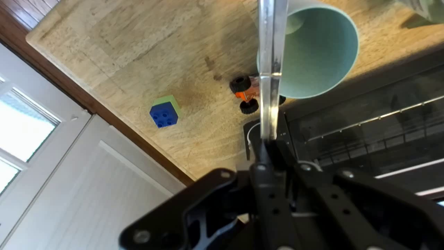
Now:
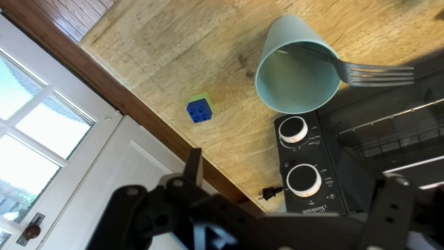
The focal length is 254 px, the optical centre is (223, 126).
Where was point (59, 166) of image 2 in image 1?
[18, 170]
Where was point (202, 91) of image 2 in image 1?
[167, 94]
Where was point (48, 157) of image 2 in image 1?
[5, 160]
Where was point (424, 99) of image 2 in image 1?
[391, 105]
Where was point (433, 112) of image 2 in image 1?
[399, 119]
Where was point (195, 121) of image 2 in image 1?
[159, 125]
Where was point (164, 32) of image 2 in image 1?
[123, 29]
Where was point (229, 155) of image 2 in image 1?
[198, 160]
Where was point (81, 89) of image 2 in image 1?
[44, 86]
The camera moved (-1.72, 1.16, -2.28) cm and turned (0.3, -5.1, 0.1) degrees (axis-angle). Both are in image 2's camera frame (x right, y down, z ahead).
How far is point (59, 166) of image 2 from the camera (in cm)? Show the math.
Same point in image 1: (18, 170)
Lens distortion: small
Corrected for the turn = (18, 170) rotated by (-0.3, 5.1, -0.1) degrees = (53, 169)
Parallax in x = 53 − 59 = -6 px, too small to triangulate
Estimated depth ≈ 139.5 cm
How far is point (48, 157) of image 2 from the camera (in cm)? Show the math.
Same point in image 1: (5, 160)
Lens distortion: small
Corrected for the turn = (5, 160) rotated by (-0.3, 5.1, -0.1) degrees = (41, 159)
Parallax in x = 41 − 48 = -7 px, too small to triangulate
Estimated depth ≈ 134.7 cm
